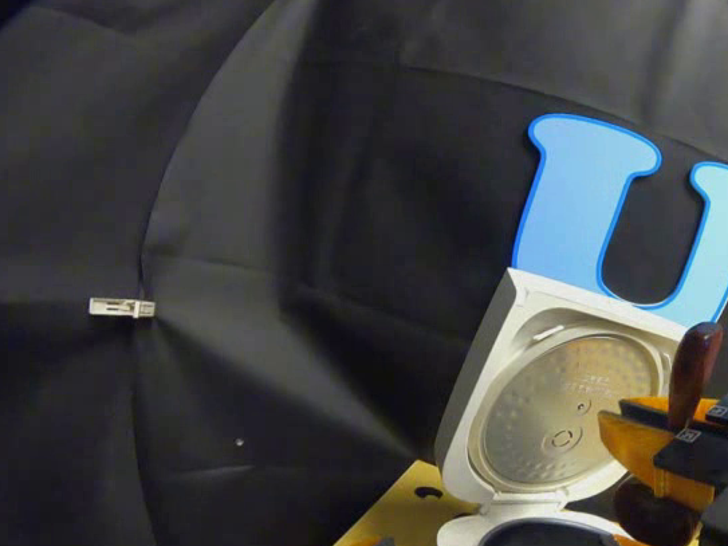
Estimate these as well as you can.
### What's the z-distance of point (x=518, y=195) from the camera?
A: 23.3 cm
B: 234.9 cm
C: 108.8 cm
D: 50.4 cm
D

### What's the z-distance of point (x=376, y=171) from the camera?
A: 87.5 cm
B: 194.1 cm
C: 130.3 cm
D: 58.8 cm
D

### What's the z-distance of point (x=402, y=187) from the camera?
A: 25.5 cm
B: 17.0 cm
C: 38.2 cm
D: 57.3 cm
D

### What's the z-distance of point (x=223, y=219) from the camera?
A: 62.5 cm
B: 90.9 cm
A

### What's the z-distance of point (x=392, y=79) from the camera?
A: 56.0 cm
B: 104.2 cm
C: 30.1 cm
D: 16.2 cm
A

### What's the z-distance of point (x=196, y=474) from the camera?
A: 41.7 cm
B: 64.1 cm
B

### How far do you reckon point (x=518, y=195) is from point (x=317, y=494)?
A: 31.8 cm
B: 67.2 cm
B

